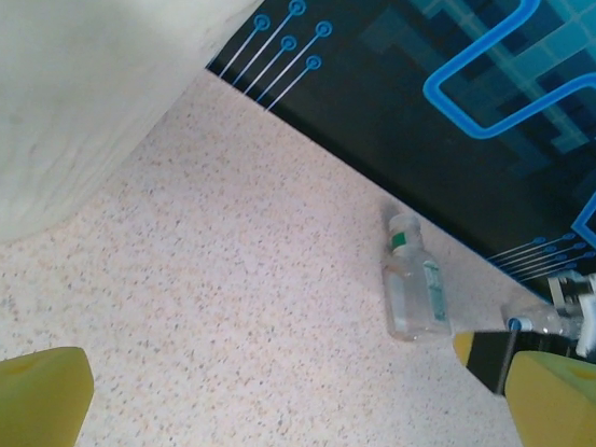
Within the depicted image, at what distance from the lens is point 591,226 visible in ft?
2.174

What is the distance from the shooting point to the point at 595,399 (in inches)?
2.70

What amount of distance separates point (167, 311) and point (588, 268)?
757mm

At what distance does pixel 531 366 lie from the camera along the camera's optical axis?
8.5 cm

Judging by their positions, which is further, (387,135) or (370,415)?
(387,135)

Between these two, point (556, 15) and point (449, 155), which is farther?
point (449, 155)

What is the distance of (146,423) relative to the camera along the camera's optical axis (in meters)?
0.311

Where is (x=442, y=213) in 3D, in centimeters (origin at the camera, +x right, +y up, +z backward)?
(23.5, 1.6, -68.5)

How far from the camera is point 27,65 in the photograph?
0.433 ft

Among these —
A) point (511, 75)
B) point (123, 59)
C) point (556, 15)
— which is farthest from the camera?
point (511, 75)

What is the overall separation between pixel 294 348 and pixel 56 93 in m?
0.332

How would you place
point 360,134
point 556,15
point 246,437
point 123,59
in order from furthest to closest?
point 360,134, point 556,15, point 246,437, point 123,59

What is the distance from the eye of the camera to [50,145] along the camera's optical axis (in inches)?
7.34

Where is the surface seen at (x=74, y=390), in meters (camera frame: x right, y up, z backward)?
(-0.047, -0.035, -0.088)

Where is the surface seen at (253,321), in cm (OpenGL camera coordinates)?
(-4.2, -9.4, -40.3)

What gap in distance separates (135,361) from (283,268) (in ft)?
0.587

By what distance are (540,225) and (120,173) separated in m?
0.633

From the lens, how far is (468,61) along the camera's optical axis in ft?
1.509

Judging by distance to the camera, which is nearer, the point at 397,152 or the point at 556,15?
the point at 556,15

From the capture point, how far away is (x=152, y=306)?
346 mm

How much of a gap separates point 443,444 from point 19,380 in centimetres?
53.7

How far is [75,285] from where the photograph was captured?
31.6 centimetres

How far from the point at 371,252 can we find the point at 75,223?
1.162 feet
